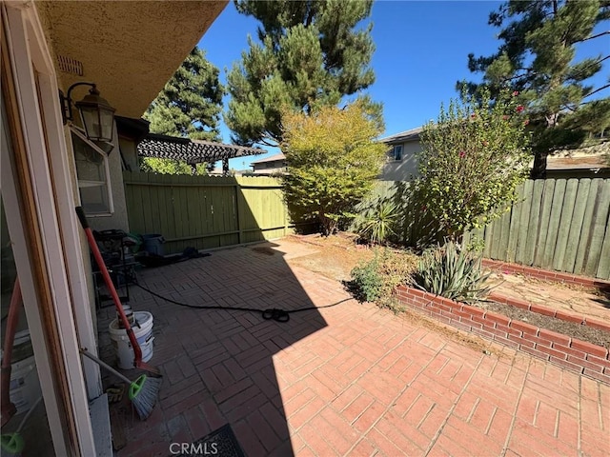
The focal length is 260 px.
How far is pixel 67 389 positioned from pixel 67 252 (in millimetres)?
858

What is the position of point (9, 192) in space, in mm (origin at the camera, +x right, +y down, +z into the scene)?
(-1009, -122, 877)

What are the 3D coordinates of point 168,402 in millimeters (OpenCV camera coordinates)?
(-999, 1271, 1881)

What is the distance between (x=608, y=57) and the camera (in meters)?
6.87

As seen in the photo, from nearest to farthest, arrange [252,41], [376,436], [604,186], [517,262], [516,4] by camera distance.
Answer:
1. [376,436]
2. [604,186]
3. [517,262]
4. [516,4]
5. [252,41]

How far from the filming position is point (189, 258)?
5.51 meters

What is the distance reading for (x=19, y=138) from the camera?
979 mm

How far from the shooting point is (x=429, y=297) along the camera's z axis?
310 centimetres

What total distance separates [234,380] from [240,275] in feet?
8.26

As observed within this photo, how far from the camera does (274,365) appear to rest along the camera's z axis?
7.45 ft

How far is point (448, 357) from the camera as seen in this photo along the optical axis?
7.88 ft

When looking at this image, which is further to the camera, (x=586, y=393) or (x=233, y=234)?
(x=233, y=234)

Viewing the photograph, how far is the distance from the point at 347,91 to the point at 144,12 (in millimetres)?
10492

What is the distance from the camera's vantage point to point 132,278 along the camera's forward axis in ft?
13.4

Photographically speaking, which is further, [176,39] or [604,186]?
[604,186]

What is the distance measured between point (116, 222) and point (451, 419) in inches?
211

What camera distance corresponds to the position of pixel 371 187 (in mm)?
6938

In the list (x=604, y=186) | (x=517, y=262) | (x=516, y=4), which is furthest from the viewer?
(x=516, y=4)

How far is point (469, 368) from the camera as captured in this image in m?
2.25

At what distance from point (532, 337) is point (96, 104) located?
14.7 ft

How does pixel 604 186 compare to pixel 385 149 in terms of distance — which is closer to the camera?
pixel 604 186

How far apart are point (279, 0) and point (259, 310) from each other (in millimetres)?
11369

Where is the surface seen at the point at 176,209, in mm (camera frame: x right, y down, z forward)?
(-2844, -412, 5711)
